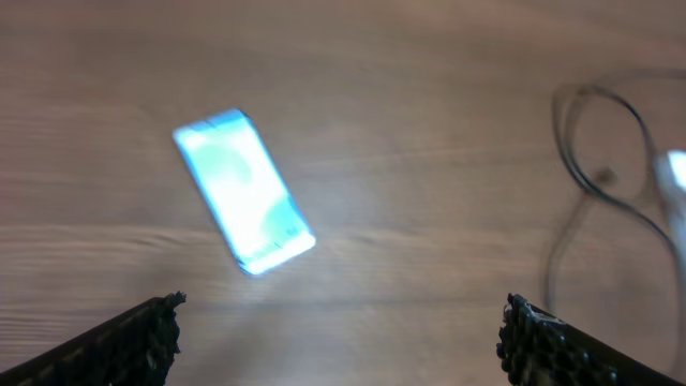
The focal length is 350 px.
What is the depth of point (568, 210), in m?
0.476
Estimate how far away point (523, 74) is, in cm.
51.1
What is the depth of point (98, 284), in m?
0.303
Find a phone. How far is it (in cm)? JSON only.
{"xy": [255, 212], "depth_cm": 34.8}
